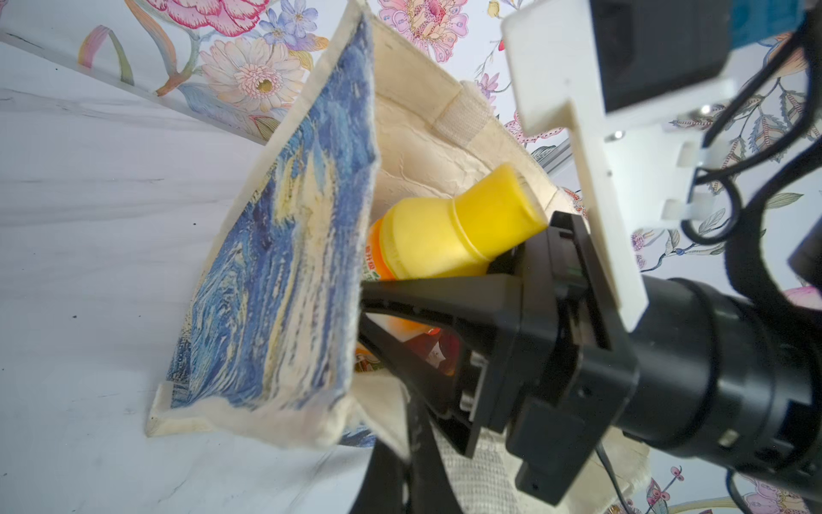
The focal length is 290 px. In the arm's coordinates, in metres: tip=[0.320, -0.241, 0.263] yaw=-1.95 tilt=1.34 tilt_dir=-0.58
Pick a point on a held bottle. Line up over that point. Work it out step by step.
Held bottle: at (453, 235)
Going straight down, the gripper lands at: (203, 503)
Error right in the picture ≈ -0.006 m, ignoring height (the point only appears right of the landing spot because of the viewpoint)
Error up in the picture ≈ 0.048 m
Picture right, in the arm's axes = (cos(yaw), sin(yaw)) = (cos(-1.95), sin(-1.95)) = (-0.370, -0.929)
Picture up, in the arm's axes = (-sin(yaw), cos(yaw)) = (0.929, -0.370)
Move = error right · picture right + error up · picture up = -0.006 · (-0.370, -0.929) + 0.048 · (0.929, -0.370) = (0.047, -0.012) m
Goal = tip + move = (0.320, -0.241) + (0.047, -0.012) = (0.367, -0.253) m
Length of the move = √(0.047² + (-0.012)²) = 0.049 m
Lined up before the move (within 0.02 m)? 0.049 ≥ 0.02, so no
